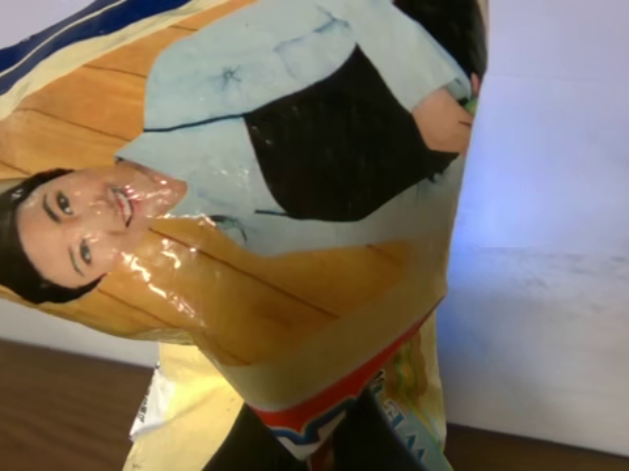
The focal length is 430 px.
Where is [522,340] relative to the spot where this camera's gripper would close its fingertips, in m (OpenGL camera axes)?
(0.102, -0.016, -0.110)

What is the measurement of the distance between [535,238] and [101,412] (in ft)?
0.89

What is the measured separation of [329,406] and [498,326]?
0.518 feet

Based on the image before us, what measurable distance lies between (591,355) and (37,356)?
0.35m

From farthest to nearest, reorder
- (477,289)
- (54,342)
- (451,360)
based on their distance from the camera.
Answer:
(54,342) > (451,360) > (477,289)

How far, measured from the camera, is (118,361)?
0.30 m

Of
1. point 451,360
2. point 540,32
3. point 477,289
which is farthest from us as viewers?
point 451,360

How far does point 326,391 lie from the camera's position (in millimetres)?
69

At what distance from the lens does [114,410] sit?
0.27 metres

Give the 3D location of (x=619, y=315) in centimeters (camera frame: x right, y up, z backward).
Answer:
(12.8, -3.4, -18.3)

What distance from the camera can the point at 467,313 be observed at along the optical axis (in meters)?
0.20

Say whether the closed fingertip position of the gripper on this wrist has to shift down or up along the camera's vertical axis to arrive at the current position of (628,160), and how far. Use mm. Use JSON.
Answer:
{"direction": "up", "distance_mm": 59}

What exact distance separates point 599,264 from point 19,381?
0.35 meters

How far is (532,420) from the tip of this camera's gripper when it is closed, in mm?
210

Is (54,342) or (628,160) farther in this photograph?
(54,342)

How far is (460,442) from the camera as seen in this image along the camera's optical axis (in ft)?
0.85

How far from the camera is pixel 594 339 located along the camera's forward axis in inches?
7.65

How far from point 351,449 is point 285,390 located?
0.01 metres

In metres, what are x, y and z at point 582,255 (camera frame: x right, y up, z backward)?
(0.103, -0.008, -0.167)

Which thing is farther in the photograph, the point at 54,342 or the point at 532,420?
the point at 54,342

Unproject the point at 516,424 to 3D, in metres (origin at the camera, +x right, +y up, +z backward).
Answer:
(0.117, -0.110, -0.251)

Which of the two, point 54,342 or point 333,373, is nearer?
point 333,373

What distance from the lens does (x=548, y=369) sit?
0.21m

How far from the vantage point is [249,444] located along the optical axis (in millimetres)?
61

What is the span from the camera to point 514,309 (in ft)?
0.63

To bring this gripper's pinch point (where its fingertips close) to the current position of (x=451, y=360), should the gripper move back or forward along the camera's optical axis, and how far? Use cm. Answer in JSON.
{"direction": "forward", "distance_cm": 13.3}

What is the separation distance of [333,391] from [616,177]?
0.431 ft
